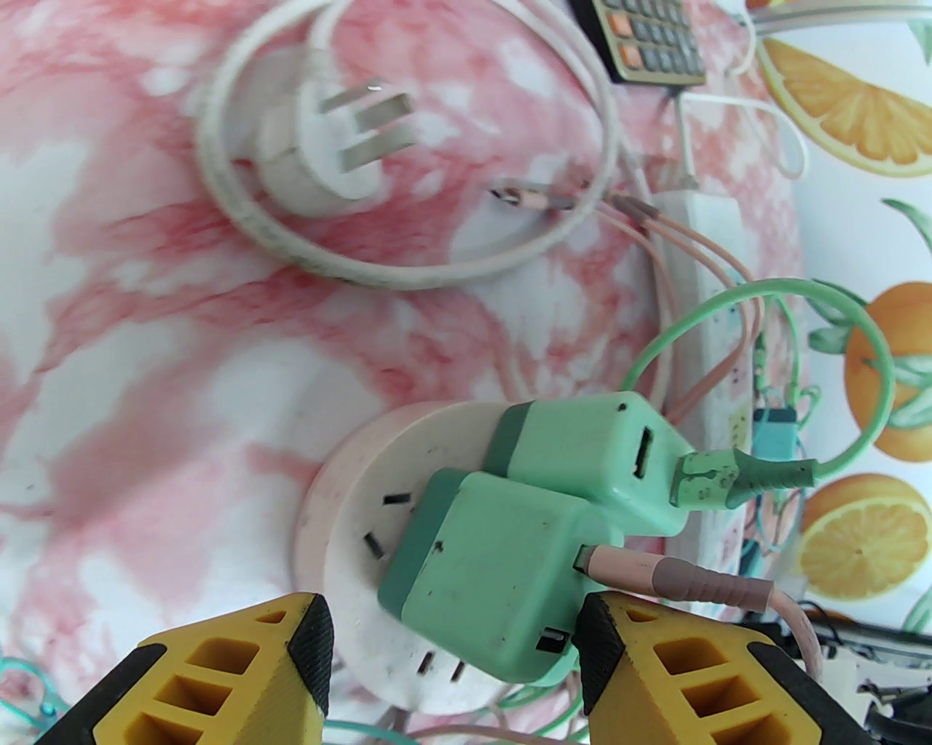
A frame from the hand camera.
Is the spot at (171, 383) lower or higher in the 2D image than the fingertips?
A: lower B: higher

B: higher

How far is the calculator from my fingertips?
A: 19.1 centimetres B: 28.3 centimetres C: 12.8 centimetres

B: 28.3 centimetres

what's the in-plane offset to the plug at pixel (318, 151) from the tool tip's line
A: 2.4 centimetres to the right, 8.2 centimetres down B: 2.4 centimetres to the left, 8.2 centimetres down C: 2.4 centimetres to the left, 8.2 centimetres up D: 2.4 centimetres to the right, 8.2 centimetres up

C: 2.4 centimetres to the left, 8.2 centimetres up

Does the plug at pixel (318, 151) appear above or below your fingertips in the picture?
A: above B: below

A: above

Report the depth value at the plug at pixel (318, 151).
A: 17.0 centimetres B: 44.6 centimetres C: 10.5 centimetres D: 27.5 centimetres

C: 10.5 centimetres

